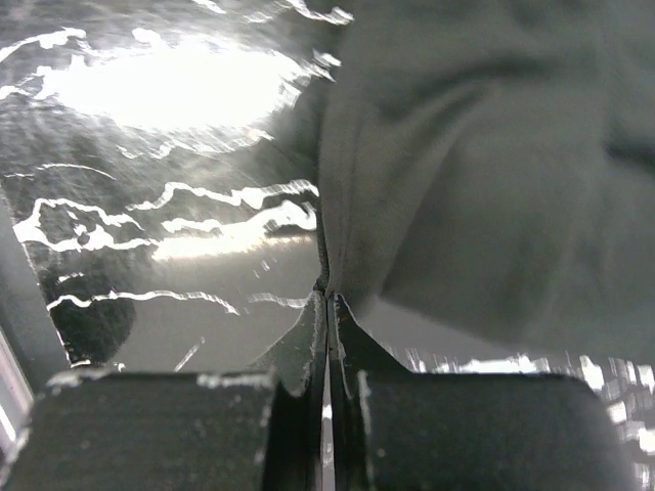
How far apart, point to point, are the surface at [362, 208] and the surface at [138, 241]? 4.0 inches.
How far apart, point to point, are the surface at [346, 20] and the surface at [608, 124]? 4.7 inches.
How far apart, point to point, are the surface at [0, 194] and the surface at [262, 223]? 4.3 inches.
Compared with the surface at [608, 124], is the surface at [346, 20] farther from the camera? Nope.
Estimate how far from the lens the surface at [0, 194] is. 6.5 inches.
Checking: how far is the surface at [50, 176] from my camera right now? 6.4 inches.
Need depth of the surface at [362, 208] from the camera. 7.0 inches.
